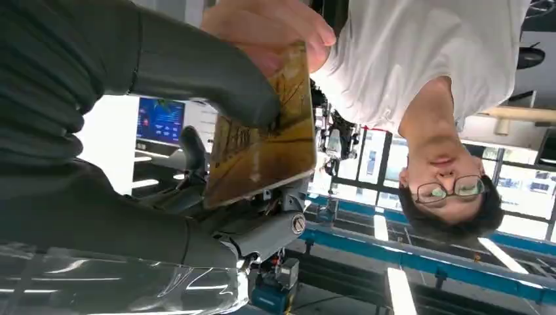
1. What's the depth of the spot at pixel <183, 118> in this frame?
8.60 meters
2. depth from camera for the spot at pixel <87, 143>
3.20 meters
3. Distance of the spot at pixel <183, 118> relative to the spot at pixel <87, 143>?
5.55 meters
